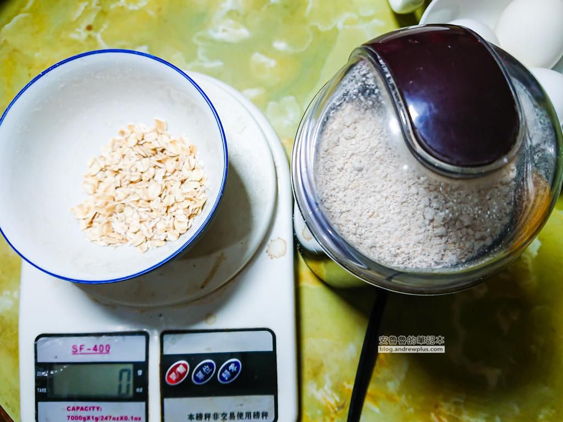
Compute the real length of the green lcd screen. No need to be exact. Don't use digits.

Two inches.

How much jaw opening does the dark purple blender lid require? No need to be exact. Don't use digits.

Two inches.

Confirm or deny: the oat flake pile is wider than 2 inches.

Yes.

